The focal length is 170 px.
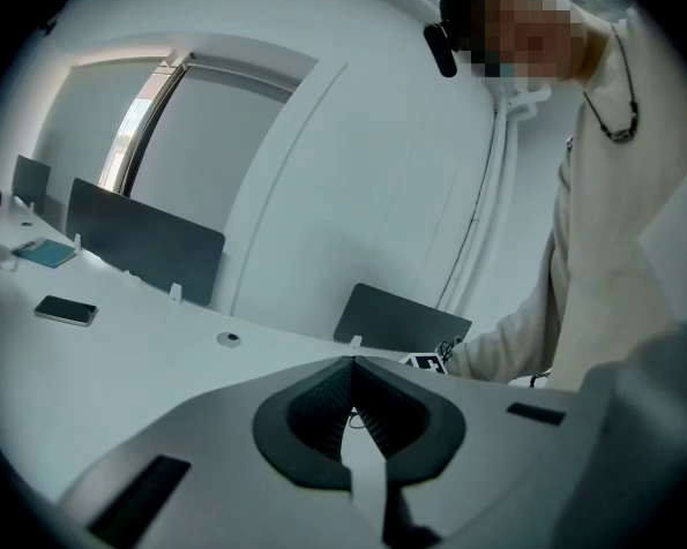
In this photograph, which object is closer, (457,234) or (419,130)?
(419,130)

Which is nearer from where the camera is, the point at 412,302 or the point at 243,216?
the point at 243,216

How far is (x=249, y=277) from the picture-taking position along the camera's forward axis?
1.952 feet

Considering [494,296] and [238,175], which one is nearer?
[238,175]

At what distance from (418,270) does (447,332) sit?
1.223 ft

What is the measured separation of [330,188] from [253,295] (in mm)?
497

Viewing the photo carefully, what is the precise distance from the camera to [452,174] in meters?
0.78

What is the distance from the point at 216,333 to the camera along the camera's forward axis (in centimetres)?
41.5

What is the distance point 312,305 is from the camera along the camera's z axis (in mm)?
694

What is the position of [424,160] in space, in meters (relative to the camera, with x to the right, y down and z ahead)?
(0.391, -0.561, 0.715)

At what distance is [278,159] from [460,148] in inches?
39.27

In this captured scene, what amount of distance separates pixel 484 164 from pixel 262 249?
1.40 meters

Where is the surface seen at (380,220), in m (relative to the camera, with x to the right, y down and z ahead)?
(0.155, -0.229, 0.709)

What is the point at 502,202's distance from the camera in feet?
2.72

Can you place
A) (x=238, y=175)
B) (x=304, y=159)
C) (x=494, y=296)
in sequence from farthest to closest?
(x=494, y=296) > (x=304, y=159) > (x=238, y=175)

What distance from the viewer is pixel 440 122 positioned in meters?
0.70

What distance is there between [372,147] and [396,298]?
2.086ft

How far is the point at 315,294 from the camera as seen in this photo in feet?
2.26

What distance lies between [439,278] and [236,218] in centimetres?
97.2

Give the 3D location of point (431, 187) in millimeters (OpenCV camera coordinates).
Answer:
(433, -437, 754)

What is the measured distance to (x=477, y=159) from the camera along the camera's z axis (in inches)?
32.11

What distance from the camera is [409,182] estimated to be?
0.71m

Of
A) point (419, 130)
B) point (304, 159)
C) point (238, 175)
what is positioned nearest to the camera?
point (238, 175)
